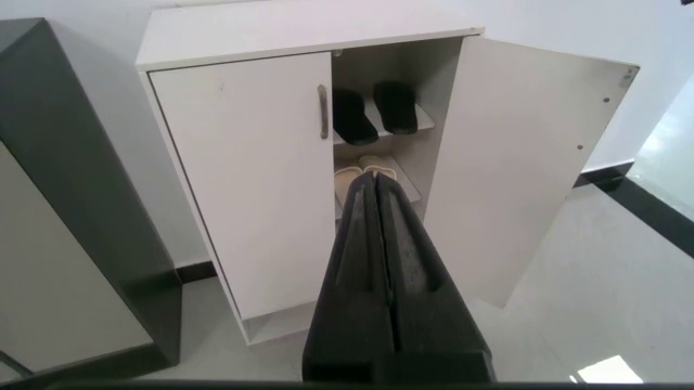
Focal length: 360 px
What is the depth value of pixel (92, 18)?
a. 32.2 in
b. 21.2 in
b.
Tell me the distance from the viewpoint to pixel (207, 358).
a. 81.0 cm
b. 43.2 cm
a.
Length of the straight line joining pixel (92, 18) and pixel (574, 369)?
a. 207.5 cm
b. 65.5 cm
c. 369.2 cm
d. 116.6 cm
d.
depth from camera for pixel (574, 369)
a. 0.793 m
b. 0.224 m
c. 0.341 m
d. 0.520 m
a.
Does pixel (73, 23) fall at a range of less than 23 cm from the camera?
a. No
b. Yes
a.
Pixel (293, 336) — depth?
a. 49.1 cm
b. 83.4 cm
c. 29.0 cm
b.
